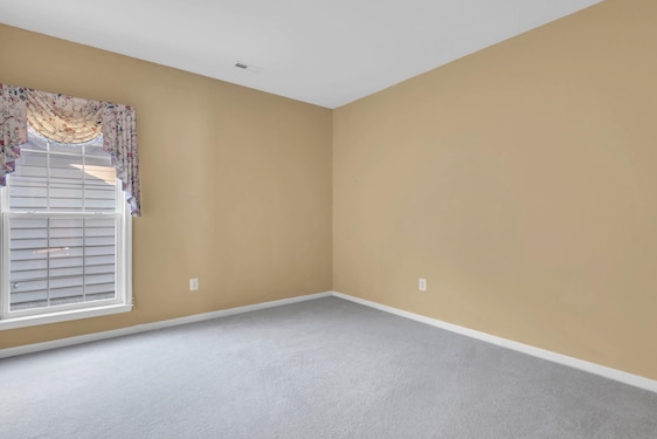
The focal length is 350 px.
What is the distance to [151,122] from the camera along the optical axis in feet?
11.0

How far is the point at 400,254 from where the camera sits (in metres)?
3.86

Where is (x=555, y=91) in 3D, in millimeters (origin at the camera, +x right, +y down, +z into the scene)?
(1716, -960, 2636)

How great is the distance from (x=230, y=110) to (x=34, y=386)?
115 inches

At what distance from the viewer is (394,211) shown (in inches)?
155

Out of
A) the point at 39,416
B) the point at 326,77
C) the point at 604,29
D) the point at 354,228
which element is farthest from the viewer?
the point at 354,228

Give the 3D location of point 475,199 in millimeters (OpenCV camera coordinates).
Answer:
(1332, -179, 3159)

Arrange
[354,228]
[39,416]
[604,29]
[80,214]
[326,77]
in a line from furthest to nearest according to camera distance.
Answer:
[354,228]
[326,77]
[80,214]
[604,29]
[39,416]

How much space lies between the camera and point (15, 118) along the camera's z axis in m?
2.63

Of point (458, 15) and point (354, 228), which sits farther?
point (354, 228)

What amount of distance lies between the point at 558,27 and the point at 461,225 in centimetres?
169

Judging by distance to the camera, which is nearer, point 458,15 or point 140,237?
point 458,15

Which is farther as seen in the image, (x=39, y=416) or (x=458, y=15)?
(x=458, y=15)

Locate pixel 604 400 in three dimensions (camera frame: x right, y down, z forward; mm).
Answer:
(1667, 1093, 2081)

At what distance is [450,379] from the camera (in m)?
2.35

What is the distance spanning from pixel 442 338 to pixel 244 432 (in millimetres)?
1991

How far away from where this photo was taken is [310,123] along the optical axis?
455 cm

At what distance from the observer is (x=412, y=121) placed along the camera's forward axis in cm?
372

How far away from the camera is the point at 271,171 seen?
4184 millimetres

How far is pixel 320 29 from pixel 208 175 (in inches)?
72.5

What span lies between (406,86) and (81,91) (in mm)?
3080

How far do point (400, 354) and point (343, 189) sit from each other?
2386 millimetres

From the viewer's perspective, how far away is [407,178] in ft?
12.4
